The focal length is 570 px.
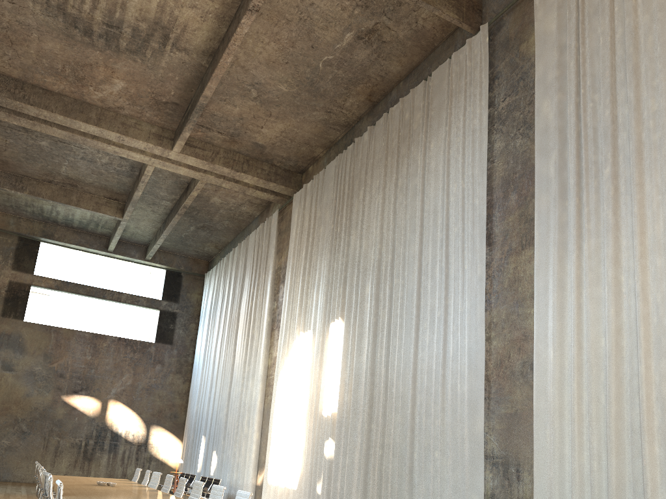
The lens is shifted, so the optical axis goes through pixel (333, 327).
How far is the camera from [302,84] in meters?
12.4

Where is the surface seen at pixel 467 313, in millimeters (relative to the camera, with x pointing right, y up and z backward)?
(2008, 197, -8506)

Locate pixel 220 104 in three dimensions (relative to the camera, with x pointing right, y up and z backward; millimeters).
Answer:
(-2632, 5193, -13331)

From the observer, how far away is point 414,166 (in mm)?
10612

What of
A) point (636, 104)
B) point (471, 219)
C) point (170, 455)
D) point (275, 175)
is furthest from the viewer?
point (170, 455)

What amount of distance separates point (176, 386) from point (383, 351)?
1452 cm

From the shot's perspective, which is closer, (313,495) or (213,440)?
(313,495)

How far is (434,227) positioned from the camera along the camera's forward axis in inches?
382

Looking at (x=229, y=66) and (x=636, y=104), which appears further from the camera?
(x=229, y=66)

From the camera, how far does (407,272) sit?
10150 mm

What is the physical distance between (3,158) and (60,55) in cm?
607

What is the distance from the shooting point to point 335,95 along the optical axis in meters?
12.7

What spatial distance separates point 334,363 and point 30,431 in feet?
45.3

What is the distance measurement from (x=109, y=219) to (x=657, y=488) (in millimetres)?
19430

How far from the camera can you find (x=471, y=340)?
8341 mm

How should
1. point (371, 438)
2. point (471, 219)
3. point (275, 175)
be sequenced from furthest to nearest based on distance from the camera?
point (275, 175), point (371, 438), point (471, 219)

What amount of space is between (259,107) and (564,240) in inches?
341

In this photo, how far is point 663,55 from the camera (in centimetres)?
638

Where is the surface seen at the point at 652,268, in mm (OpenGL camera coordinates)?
(3387, 617, -6068)

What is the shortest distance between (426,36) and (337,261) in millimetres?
4793

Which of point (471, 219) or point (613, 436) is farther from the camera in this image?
point (471, 219)

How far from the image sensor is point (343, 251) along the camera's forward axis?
41.4ft

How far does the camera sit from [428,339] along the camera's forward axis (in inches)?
364
